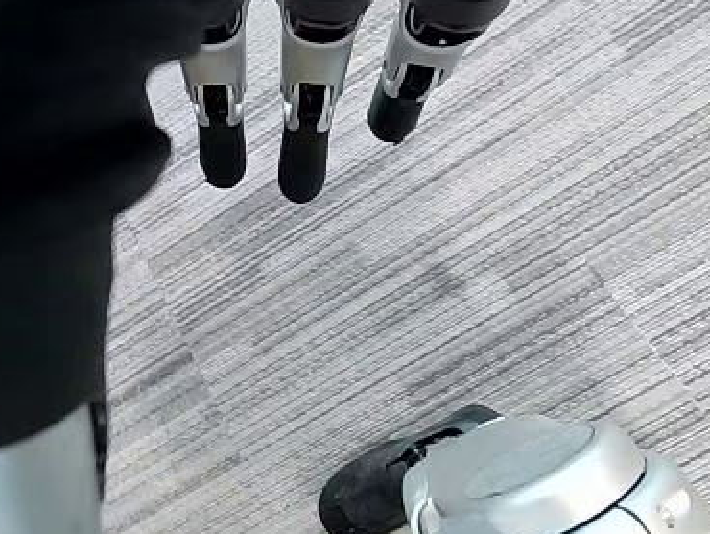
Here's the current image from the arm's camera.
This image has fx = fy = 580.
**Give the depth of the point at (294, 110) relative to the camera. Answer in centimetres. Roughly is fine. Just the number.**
16

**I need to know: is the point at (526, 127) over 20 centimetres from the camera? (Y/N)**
Y

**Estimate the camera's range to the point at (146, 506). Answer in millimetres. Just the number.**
586

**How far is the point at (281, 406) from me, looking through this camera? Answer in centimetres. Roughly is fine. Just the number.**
58

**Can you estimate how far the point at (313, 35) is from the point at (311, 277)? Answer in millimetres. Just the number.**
467

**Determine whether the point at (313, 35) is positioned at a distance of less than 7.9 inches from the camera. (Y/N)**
Y

